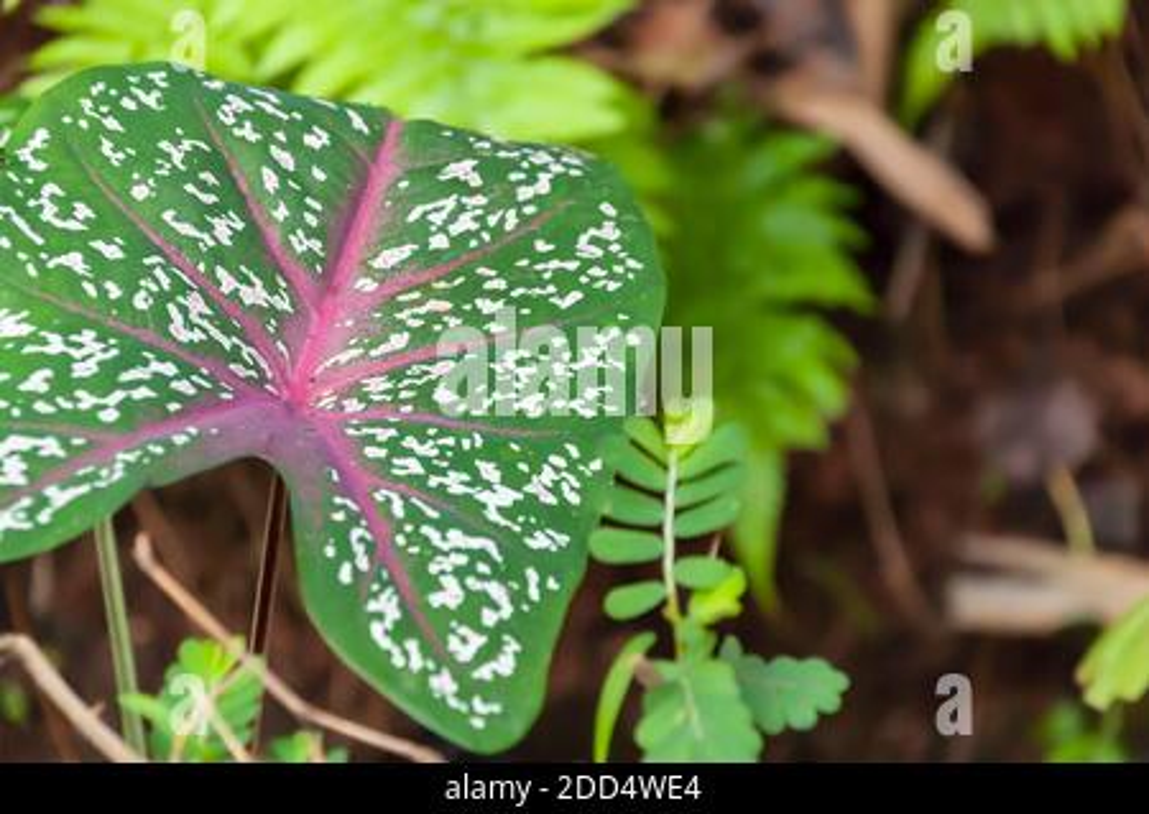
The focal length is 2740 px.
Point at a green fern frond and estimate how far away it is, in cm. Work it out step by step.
Location: (764, 299)
Opposite edges: (754, 121), (774, 600)
Size in pixels = √((774 - 754)² + (600 - 121)²) = 479 px
True size ≈ 15.7 cm
Depth = focal length · true size / size in pixels = 2740 · 15.7 / 479 = 89.8 cm
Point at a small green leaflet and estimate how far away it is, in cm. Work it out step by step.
Location: (785, 687)
Opposite edges: (721, 654), (841, 705)
Size in pixels = √((841 - 721)² + (705 - 654)²) = 130 px
True size ≈ 2.5 cm
Depth = focal length · true size / size in pixels = 2740 · 2.5 / 130 = 52.7 cm
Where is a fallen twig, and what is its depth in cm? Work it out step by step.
Location: (884, 519)
Opposite edges: (856, 399), (915, 623)
Size in pixels = √((915 - 856)² + (623 - 399)²) = 232 px
True size ≈ 8.3 cm
Depth = focal length · true size / size in pixels = 2740 · 8.3 / 232 = 98.0 cm
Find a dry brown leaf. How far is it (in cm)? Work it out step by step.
Location: (889, 159)
Opposite edges: (782, 80), (994, 238)
Size in pixels = √((994 - 782)² + (238 - 80)²) = 264 px
True size ≈ 8.8 cm
Depth = focal length · true size / size in pixels = 2740 · 8.8 / 264 = 91.3 cm
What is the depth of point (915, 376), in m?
1.00
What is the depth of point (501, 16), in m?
0.77
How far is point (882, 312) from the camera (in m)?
0.98
